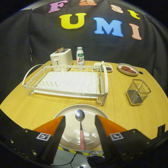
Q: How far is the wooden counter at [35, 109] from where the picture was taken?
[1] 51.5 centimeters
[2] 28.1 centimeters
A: [2] 28.1 centimeters
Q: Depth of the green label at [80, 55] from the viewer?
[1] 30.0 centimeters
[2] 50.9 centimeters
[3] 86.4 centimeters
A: [2] 50.9 centimeters
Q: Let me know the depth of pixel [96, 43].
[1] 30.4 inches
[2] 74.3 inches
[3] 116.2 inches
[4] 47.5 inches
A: [1] 30.4 inches
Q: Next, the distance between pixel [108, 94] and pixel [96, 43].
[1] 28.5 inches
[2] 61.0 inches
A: [1] 28.5 inches
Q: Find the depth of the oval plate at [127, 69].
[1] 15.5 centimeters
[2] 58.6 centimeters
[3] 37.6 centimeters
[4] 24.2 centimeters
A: [2] 58.6 centimeters
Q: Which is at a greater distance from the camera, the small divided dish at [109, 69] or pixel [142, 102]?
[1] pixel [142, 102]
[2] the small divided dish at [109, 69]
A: [2] the small divided dish at [109, 69]
